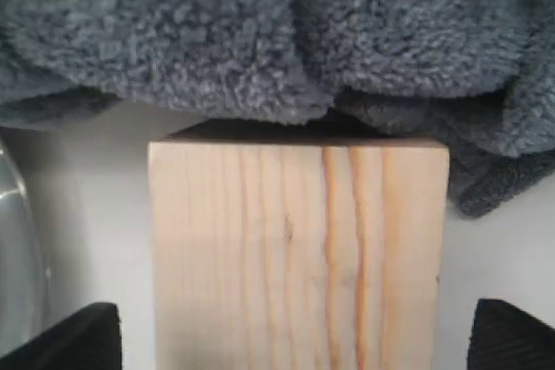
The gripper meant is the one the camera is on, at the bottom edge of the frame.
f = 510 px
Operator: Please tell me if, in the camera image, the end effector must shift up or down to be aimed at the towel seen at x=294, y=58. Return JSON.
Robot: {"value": "up"}
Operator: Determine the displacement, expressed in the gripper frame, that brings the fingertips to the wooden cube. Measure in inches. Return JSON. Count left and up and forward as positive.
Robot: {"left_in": 0.0, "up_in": 0.3, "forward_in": 0.9}
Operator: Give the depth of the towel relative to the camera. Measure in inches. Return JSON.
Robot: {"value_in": 4.1}
